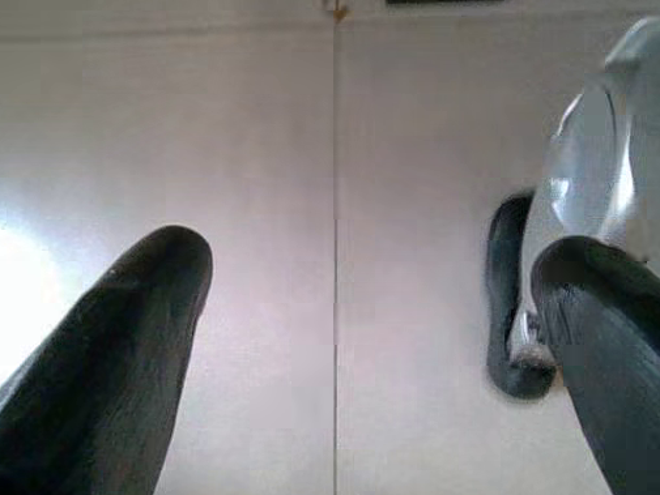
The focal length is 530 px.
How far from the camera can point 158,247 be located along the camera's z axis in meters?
0.092

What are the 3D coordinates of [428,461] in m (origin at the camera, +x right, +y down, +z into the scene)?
(0.104, 0.227, 0.569)

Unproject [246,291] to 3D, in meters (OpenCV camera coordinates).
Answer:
(-0.088, 0.046, 0.566)

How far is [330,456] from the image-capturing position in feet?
1.912

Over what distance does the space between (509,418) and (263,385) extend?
0.850ft

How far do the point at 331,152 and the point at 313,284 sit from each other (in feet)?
0.449

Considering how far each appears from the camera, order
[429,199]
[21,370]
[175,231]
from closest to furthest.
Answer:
1. [21,370]
2. [175,231]
3. [429,199]

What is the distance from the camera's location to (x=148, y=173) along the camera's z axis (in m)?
0.551

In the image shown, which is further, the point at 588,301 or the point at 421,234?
the point at 421,234

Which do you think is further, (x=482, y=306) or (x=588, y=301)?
(x=482, y=306)

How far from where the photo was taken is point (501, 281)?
0.488m

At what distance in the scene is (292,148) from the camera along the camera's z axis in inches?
21.06

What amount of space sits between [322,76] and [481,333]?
304mm

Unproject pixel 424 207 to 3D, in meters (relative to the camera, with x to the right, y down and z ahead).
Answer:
(0.094, -0.041, 0.534)

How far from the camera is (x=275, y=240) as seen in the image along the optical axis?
553mm

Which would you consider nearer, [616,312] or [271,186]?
[616,312]

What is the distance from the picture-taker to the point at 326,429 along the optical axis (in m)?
0.577

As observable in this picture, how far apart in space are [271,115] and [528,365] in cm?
34.1

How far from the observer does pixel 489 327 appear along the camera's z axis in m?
0.544

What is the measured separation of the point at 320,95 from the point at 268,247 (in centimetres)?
16.2

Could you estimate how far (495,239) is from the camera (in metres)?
0.496

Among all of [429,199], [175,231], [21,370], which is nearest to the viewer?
[21,370]

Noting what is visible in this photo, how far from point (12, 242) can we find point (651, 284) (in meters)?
0.634
